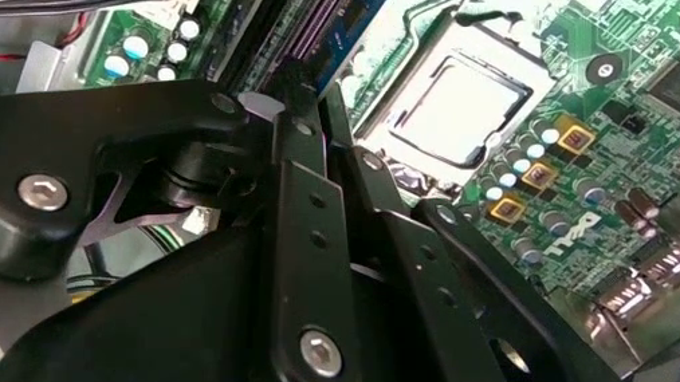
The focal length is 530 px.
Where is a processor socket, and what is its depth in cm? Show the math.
Position in the image: (470, 87)
Edge pixels: (412, 168), (504, 39)
Apparent size = sqrt((504 - 412)^2 + (168 - 39)^2) = 158 px
Physical size ≈ 5.4 cm
Distance = focal length * physical size / apparent size = 530 * 5.4 / 158 = 18.1 cm
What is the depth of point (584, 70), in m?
0.181
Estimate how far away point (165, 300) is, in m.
0.072
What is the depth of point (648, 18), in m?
0.171
